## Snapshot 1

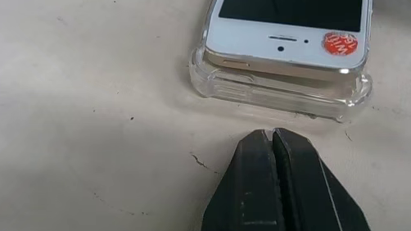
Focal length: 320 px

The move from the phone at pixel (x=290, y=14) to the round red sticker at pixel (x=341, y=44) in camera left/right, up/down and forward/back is 0.6 inches to the right, 0.5 inches down and 0.3 inches back.
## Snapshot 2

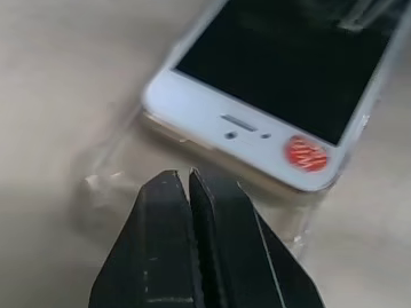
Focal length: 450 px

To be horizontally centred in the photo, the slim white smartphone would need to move left.
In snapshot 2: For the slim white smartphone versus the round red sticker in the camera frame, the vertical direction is up.
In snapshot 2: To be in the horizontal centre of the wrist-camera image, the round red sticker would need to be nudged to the left.
